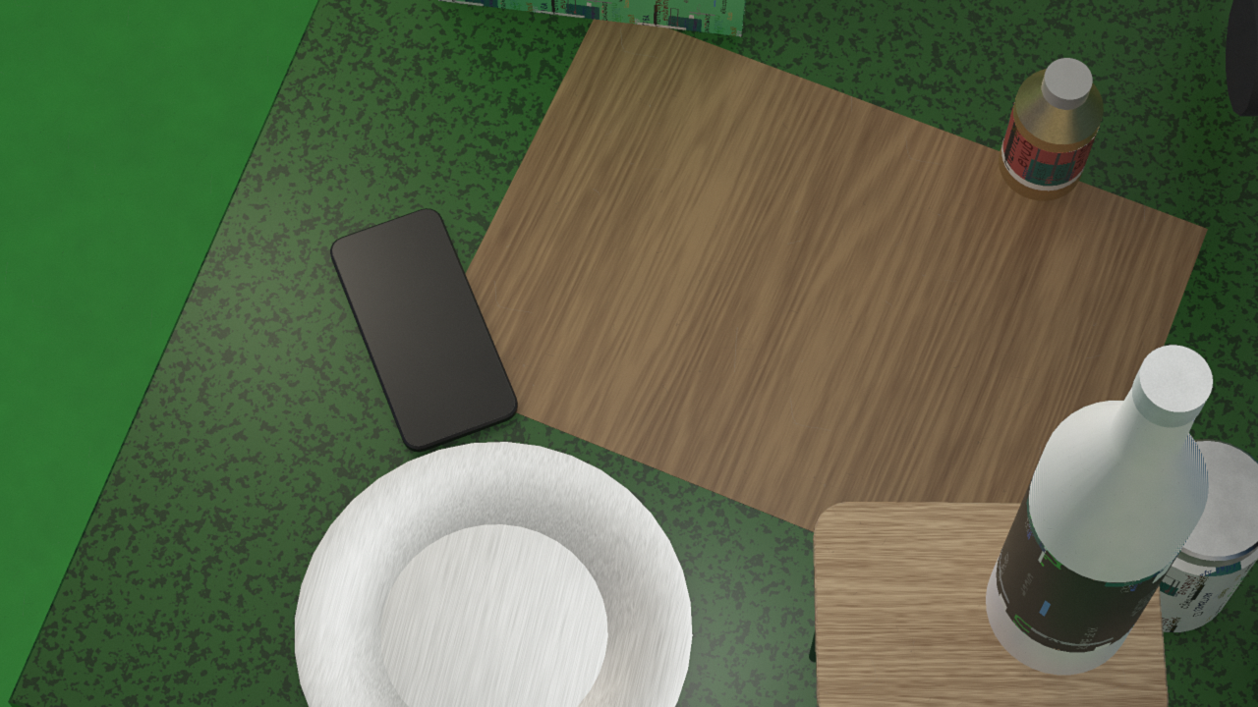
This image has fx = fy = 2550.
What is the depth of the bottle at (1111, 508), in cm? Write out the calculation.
Physical size ≈ 7.3 cm
Opposite edges: (1035, 470), (1184, 545)
Apparent size = √((1184 − 1035)² + (545 − 470)²) = 167 px
Distance from the camera = focal length × physical size / apparent size = 2550 × 7.3 / 167 = 111.5 cm
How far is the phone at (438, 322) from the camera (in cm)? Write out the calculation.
Physical size ≈ 7.7 cm
Opposite edges: (368, 350), (479, 307)
Apparent size = √((479 − 368)² + (350 − 307)²) = 119 px
Distance from the camera = focal length × physical size / apparent size = 2550 × 7.7 / 119 = 165.0 cm
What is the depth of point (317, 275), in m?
1.663
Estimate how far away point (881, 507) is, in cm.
134.4
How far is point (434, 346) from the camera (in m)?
1.634
